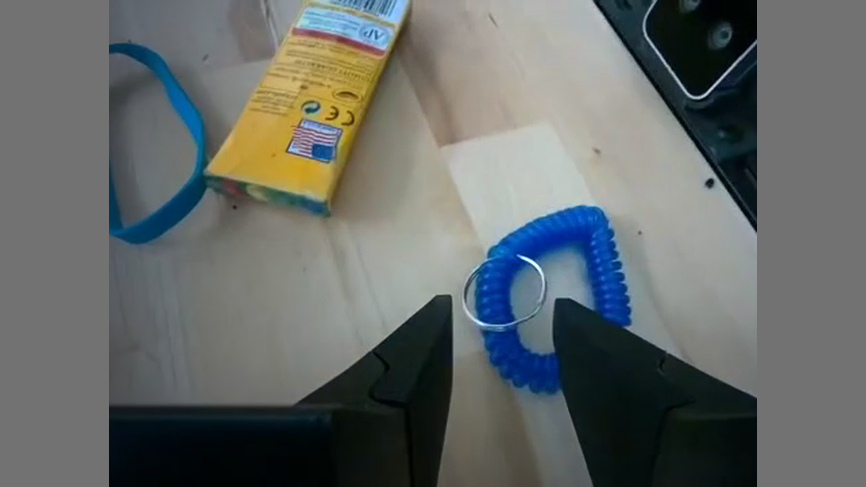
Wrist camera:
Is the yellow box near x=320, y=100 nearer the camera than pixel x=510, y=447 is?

no

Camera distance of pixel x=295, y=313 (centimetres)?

It's roughly 12.6 centimeters from the lens.

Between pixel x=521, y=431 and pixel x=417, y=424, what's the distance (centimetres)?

Best guess: 6.1 centimeters.

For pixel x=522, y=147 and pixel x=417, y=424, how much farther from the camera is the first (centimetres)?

Around 9.0 centimeters deeper.

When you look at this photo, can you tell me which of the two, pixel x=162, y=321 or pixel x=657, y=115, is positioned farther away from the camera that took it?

Pixel x=657, y=115, I'd say.

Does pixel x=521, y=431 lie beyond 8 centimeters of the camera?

yes

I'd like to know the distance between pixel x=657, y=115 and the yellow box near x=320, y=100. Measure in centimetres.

It's about 12.6 centimeters.

